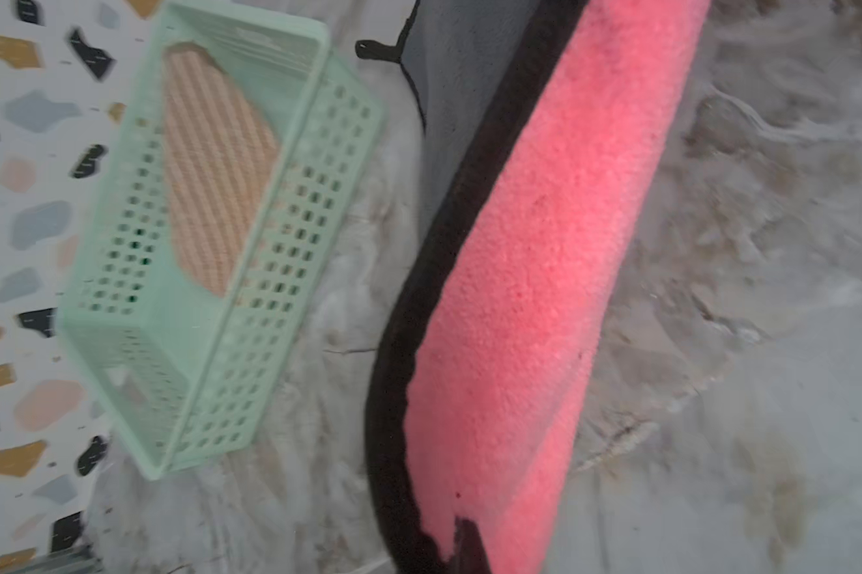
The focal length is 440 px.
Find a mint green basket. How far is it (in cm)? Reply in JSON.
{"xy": [181, 355], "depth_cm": 46.3}
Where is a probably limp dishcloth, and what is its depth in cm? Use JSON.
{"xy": [220, 138], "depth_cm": 39.4}
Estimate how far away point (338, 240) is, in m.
0.38
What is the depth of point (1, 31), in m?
0.39
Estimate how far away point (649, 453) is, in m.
0.24
